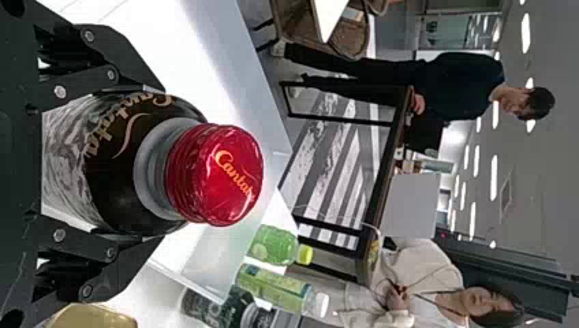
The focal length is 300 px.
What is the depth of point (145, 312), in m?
0.392
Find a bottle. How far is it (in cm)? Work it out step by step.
Pixel: (276, 249)
Edges: (277, 264), (288, 232)
Apparent span = sqrt((288 - 277)^2 + (264 - 232)^2) = 34 px
Actual span ≈ 5.6 cm
Depth = focal length * actual span / apparent span = 300 * 5.6 / 34 = 49.4 cm
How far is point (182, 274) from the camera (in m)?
0.435
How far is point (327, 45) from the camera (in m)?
1.283
